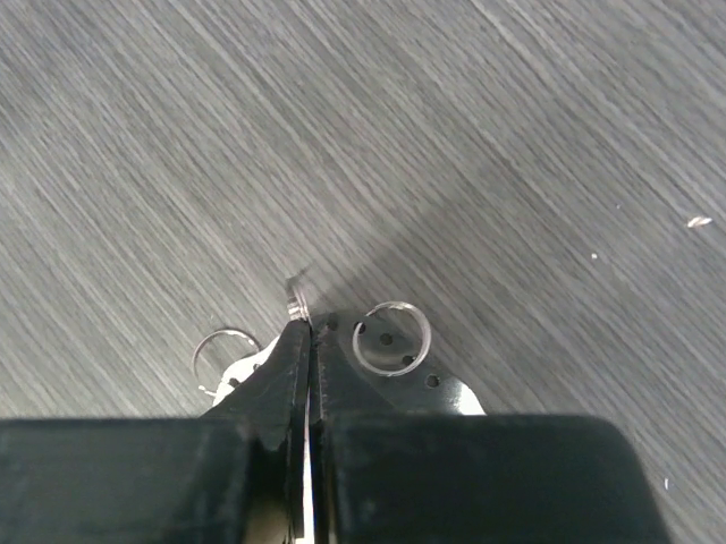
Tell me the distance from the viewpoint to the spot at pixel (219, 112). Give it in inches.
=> Looking through the camera, the spot at pixel (219, 112) is about 6.3 inches away.
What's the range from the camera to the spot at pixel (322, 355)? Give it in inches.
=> The spot at pixel (322, 355) is at a depth of 4.5 inches.
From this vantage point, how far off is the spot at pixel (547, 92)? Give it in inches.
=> The depth of the spot at pixel (547, 92) is 5.8 inches.
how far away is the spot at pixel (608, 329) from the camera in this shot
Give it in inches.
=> The distance from the camera to the spot at pixel (608, 329) comes out to 5.9 inches.
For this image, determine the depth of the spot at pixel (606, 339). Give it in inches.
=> Seen from the camera, the spot at pixel (606, 339) lies at a depth of 5.9 inches.
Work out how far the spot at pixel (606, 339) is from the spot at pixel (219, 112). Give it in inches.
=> Measured in 3D, the distance from the spot at pixel (606, 339) to the spot at pixel (219, 112) is 5.5 inches.
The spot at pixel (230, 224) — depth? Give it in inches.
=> From the viewpoint of this photo, the spot at pixel (230, 224) is 6.4 inches away.
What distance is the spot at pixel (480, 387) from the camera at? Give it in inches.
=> The range from the camera to the spot at pixel (480, 387) is 6.1 inches.
